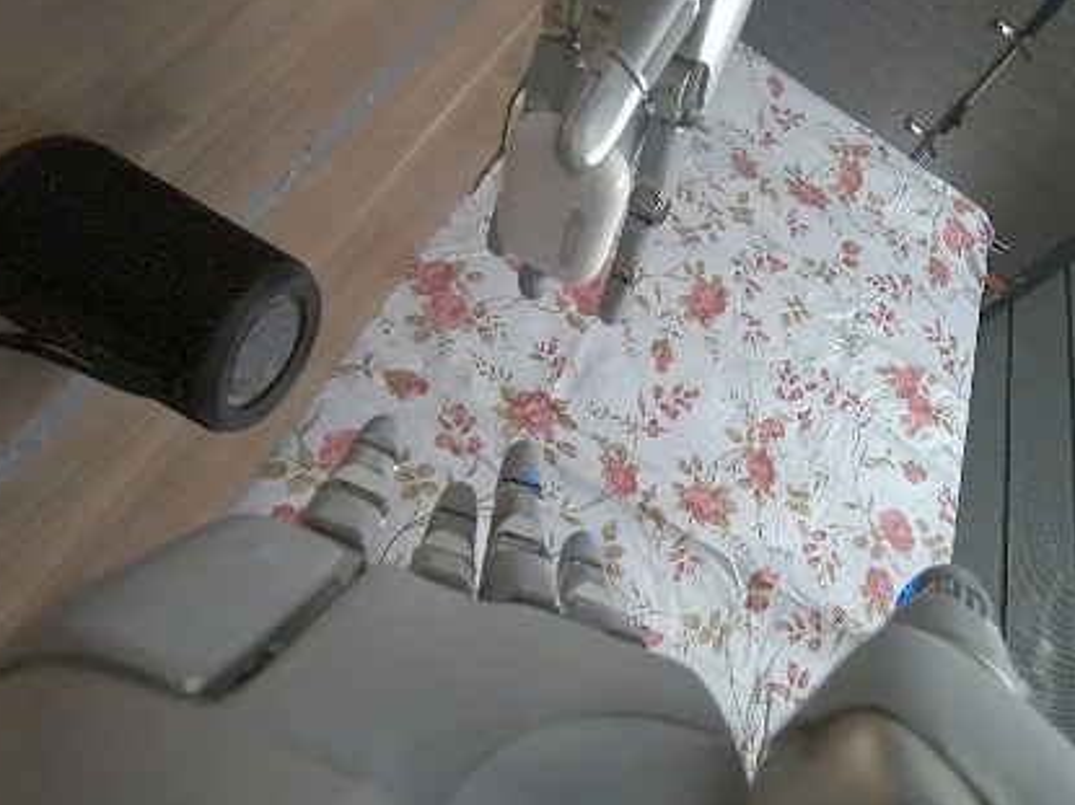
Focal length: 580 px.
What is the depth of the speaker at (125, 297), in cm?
22.1
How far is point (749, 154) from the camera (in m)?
0.957
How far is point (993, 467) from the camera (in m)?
1.792
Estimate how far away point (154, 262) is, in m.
0.220
